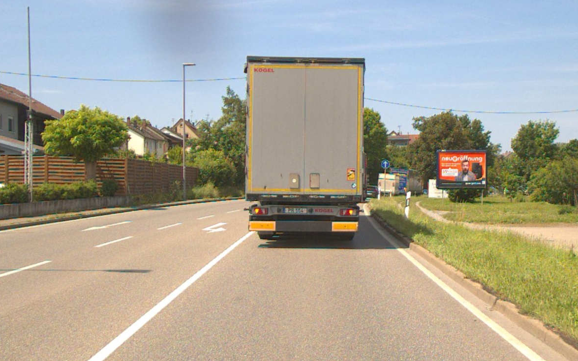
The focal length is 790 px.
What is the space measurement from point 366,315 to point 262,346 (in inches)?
80.8

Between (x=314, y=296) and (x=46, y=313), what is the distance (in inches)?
129

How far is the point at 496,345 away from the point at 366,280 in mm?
4779

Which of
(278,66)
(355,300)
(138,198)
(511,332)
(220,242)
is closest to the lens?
(511,332)

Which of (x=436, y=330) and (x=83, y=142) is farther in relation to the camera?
(x=83, y=142)

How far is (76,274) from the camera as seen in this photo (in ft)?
41.1

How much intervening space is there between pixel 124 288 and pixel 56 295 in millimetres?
924

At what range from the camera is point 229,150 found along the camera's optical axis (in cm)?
6585

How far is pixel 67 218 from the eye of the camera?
27389mm

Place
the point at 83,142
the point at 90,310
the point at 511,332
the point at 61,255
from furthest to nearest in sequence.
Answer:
the point at 83,142, the point at 61,255, the point at 90,310, the point at 511,332

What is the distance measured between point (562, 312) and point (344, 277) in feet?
16.1

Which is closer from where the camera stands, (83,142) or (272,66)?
(272,66)

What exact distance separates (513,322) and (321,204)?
1199 centimetres

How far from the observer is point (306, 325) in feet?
27.3

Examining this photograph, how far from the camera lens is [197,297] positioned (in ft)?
33.6

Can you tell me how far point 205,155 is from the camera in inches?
2300

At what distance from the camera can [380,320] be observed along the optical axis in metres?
8.54

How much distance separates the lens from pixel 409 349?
7168mm

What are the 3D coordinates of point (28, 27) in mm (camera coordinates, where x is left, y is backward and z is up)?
(9509, -29548, 5352)

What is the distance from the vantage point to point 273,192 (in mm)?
16950

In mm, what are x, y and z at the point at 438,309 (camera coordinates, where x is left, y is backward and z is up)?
(-1740, -9193, -1436)

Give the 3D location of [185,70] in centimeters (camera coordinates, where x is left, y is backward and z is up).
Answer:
(646, -4988, 656)
